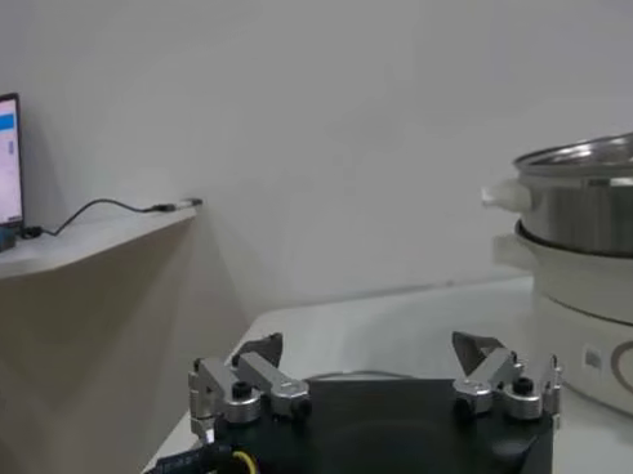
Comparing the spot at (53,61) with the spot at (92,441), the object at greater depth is the spot at (92,441).
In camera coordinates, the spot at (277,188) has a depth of 29.3 inches.
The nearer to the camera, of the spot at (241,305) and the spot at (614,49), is the spot at (614,49).
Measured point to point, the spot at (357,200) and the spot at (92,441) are 31.1 inches apart.
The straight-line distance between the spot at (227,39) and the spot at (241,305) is 18.3 inches.
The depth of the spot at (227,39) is 27.9 inches.
